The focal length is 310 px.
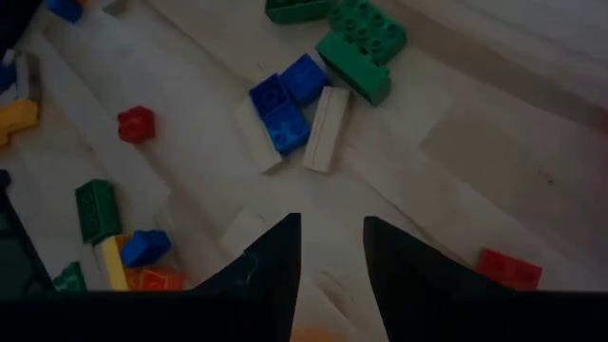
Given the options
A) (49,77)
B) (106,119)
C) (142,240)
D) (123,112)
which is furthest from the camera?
(49,77)

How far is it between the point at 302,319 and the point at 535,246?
18.0 centimetres

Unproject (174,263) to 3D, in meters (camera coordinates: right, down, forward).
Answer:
(-0.133, 0.092, 0.310)

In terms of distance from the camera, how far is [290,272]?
0.264ft

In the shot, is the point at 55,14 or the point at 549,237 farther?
the point at 55,14

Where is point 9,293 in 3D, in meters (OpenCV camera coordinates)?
(-0.369, 0.150, 0.382)

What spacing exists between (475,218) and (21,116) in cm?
55.3

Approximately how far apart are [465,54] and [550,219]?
13.5 centimetres

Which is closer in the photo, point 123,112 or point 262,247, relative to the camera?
point 262,247

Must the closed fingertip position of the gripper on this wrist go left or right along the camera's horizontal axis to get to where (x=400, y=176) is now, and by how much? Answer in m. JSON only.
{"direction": "right", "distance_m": 0.064}

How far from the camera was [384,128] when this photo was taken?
0.256m

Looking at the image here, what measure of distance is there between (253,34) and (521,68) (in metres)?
0.242

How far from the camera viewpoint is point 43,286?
0.372 m

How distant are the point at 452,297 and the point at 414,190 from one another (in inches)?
7.61

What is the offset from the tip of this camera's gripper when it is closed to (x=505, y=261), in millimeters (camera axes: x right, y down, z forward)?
(119, 40, 90)

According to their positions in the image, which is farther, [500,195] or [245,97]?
[245,97]

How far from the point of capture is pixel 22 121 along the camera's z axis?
41.5 centimetres

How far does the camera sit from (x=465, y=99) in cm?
23.7

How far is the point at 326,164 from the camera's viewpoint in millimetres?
253

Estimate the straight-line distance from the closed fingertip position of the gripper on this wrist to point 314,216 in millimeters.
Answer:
158

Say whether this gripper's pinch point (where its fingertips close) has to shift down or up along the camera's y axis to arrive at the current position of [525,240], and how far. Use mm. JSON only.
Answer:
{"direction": "down", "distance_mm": 29}

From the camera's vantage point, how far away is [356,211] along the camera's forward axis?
25.4 cm

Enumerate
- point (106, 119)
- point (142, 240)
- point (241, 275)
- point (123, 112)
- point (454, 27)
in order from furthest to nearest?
point (106, 119) → point (123, 112) → point (142, 240) → point (454, 27) → point (241, 275)

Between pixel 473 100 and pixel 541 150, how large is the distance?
2.27 inches

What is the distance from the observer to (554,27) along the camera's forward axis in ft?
0.731

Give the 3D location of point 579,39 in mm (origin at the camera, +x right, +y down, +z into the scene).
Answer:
(192, -94, 216)

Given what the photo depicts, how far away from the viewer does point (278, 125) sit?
0.878 ft
